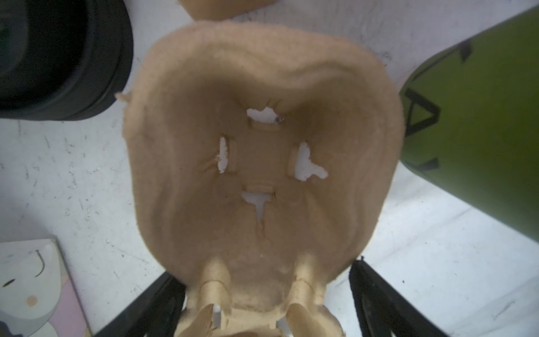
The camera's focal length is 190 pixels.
need to line the fingers up with the brown moulded-pulp two-cup carrier at pixel <191, 61>, which way, left or right?
A. right
B. left
-> B.
Based on the hand-eye camera, up or down to aim at the brown moulded-pulp two-cup carrier at pixel <191, 61>?
A. down
B. up
-> B.
what is distance of the brown moulded-pulp two-cup carrier at pixel <191, 61> to the camera
A. 11.5cm
B. 2.7cm
C. 5.6cm
-> C.
